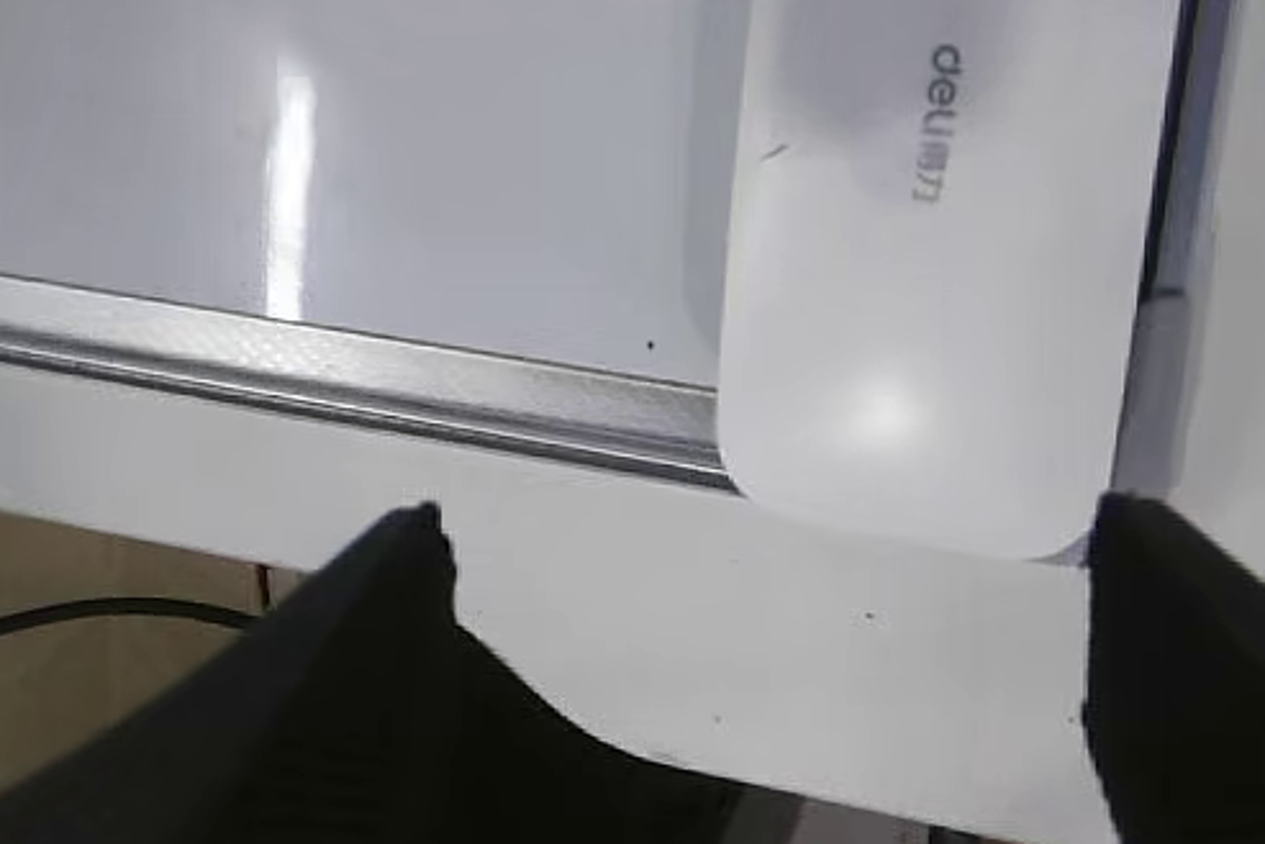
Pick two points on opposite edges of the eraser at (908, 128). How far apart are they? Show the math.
Physical size ≈ 6.1 cm
Edge pixels: (743, 107), (1155, 161)
Size in the image = √((1155 − 743)² + (161 − 107)²) = 416 px
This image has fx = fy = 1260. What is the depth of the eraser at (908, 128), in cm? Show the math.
Distance from the camera = focal length × physical size ÷ size in the image = 1260 × 6.1 ÷ 416 = 18.5 cm
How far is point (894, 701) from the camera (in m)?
0.243
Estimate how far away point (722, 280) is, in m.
0.232
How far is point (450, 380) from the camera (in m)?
0.248
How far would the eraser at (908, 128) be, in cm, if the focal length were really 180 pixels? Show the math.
Distance from the camera = focal length × physical size ÷ size in the image = 180 × 6.1 ÷ 416 = 2.6 cm
